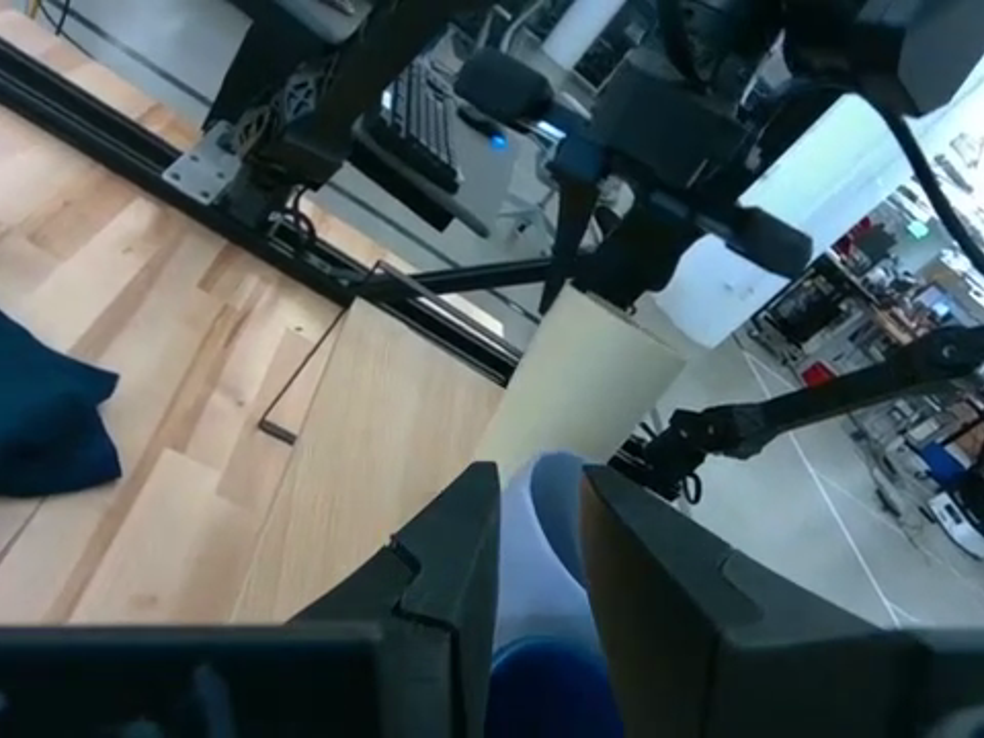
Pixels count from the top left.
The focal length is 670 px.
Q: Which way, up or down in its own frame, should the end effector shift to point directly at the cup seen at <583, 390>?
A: Down.
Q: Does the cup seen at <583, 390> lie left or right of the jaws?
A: Right.
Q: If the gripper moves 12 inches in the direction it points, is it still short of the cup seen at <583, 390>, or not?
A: Nope.
